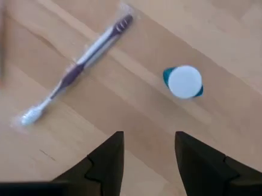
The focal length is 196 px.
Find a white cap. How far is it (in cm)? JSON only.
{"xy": [183, 81], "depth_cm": 13.3}
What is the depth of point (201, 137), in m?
0.220
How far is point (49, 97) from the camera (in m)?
0.243
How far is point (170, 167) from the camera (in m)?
0.231
